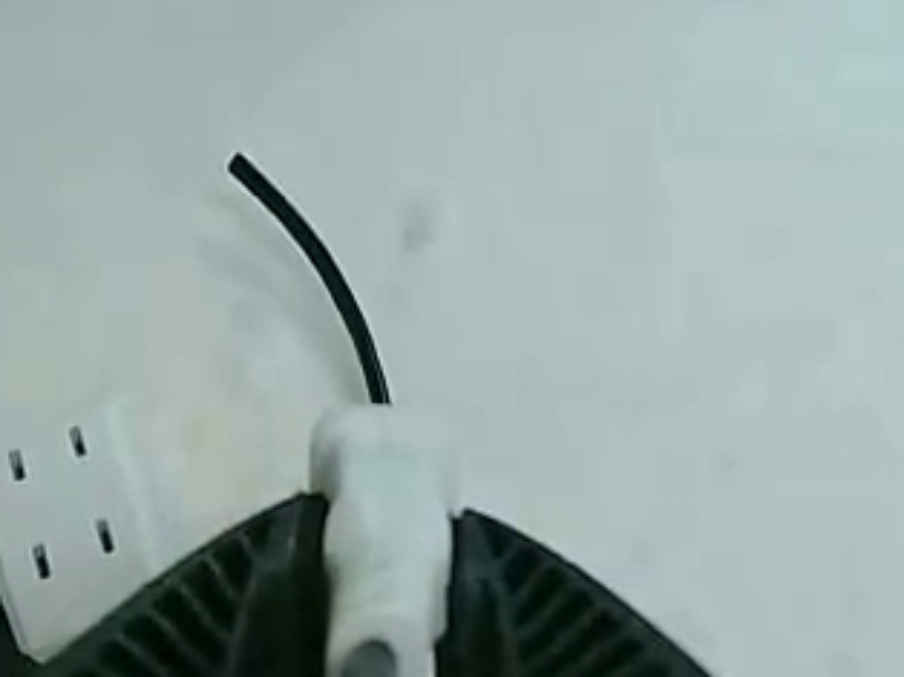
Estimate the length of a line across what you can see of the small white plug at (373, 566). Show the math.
Actual span ~ 1.1 cm
Endpoints: (330, 570), (451, 561)
Apparent span = sqrt((451 - 330)**2 + (570 - 561)**2) = 121 px
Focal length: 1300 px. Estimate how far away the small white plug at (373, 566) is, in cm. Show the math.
Distance = focal length * actual span / apparent span = 1300 * 1.1 / 121 = 11.8 cm
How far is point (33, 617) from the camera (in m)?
0.231
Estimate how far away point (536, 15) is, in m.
0.330
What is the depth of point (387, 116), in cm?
31.8
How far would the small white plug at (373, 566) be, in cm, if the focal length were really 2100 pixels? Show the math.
Distance = focal length * actual span / apparent span = 2100 * 1.1 / 121 = 19.1 cm
